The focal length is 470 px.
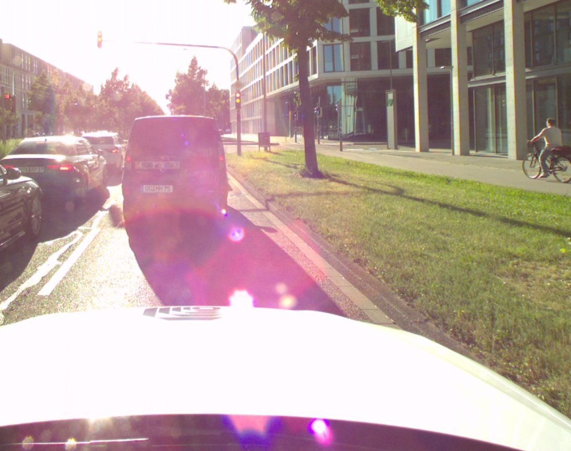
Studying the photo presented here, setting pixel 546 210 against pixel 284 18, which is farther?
pixel 284 18

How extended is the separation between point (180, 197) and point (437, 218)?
3902 millimetres

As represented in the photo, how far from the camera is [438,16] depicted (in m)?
27.7

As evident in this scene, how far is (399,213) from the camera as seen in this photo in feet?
27.8

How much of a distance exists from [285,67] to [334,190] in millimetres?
56820

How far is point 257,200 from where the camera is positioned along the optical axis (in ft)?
34.7

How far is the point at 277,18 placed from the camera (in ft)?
41.6

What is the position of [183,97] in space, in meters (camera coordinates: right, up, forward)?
(-13.99, 17.02, 62.47)

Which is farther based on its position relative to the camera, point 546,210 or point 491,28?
point 491,28

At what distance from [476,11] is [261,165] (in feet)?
48.6

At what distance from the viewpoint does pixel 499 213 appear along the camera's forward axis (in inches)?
342

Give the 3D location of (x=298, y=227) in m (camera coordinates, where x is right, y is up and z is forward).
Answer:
(0.13, -0.01, 7.30)

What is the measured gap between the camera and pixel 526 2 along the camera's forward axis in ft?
71.9

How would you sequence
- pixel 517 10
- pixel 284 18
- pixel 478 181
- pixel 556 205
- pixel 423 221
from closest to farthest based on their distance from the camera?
pixel 423 221, pixel 556 205, pixel 284 18, pixel 478 181, pixel 517 10

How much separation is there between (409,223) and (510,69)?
1828cm

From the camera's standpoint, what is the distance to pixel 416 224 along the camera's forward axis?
301 inches

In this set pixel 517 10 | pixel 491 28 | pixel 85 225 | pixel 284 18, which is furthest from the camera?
pixel 491 28

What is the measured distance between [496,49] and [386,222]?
23080 mm

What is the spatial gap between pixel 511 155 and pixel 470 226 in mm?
17693

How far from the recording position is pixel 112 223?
741cm

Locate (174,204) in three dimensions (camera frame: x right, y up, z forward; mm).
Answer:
(-1759, 297, 7361)

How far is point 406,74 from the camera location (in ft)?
162

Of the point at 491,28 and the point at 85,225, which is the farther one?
the point at 491,28
